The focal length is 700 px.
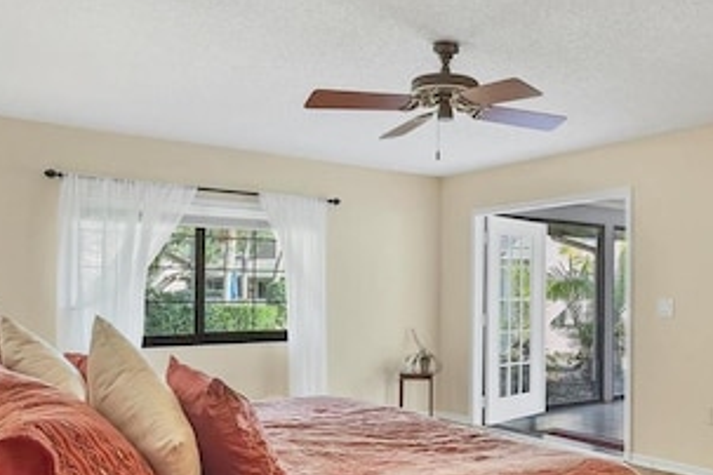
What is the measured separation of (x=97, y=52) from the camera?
3.71 metres

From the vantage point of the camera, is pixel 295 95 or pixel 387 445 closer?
pixel 387 445

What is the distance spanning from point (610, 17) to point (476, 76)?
92 centimetres

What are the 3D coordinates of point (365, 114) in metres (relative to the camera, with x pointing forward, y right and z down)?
(4.50, 0.10, -0.75)

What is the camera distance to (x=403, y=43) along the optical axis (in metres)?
3.27

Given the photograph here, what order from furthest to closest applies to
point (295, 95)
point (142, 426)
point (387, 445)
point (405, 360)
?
1. point (405, 360)
2. point (295, 95)
3. point (387, 445)
4. point (142, 426)

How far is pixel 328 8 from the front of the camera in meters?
2.96

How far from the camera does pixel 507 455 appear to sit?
2348 millimetres

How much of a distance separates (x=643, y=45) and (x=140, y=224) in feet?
12.0

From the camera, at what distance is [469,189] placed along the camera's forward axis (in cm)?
648

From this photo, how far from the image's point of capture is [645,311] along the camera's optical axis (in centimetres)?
480

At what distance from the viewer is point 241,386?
18.8ft

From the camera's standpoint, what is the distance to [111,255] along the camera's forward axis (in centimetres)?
527

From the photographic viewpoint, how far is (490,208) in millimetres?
6218

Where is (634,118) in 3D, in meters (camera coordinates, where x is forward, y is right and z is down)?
(4.36, 1.80, -0.77)

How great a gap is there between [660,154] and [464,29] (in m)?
2.43

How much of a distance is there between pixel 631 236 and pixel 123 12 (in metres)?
3.54

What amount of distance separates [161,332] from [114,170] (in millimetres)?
1210

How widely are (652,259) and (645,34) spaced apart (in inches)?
89.4

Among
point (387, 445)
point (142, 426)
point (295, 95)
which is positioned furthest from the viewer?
point (295, 95)

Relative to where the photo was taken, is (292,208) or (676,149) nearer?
(676,149)

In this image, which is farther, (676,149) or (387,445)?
(676,149)

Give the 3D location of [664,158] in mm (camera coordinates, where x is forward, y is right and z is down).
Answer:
(4747, 2206, -569)
